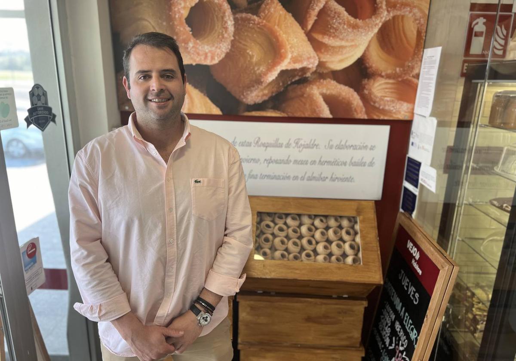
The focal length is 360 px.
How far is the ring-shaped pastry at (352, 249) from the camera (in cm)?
187.2
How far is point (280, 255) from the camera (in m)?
1.869
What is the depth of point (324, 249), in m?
1.888
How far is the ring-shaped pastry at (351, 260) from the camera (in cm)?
184.3
